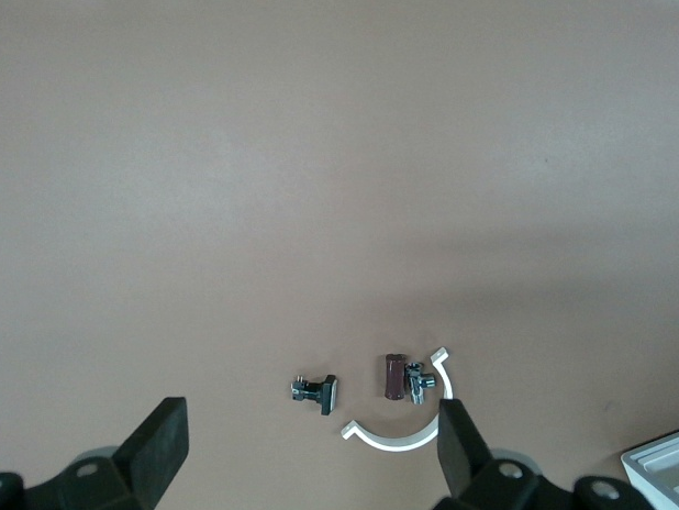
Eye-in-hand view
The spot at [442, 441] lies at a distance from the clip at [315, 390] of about 50.3 cm.
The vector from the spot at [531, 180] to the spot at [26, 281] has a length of 75.0 cm.
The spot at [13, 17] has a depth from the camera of 58.4 cm.
